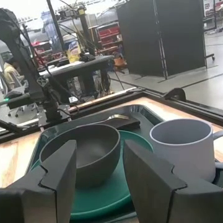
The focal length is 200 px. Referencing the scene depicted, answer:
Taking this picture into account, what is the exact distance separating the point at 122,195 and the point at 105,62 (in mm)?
1141

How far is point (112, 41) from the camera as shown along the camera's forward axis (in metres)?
4.70

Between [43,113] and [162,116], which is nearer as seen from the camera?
[162,116]

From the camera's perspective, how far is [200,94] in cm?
343.6

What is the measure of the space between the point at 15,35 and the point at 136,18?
4.08 meters

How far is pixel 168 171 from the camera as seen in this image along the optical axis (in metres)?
0.07

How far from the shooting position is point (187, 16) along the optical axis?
13.130ft

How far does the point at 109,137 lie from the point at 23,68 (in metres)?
0.40

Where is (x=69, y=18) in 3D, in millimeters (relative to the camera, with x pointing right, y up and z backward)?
(-328, 724, -1536)

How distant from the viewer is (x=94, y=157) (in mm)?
446

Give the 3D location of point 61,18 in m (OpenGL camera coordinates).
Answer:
(-0.373, 0.696, -1.457)

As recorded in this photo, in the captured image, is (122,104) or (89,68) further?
(89,68)

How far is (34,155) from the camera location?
0.50m

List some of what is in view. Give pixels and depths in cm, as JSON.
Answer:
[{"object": "bowl", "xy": [86, 148], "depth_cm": 46.0}]

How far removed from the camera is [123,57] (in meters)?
4.93

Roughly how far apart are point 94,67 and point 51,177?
1.33 metres

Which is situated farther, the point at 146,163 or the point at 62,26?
the point at 62,26

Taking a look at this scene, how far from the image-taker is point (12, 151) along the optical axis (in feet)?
1.97
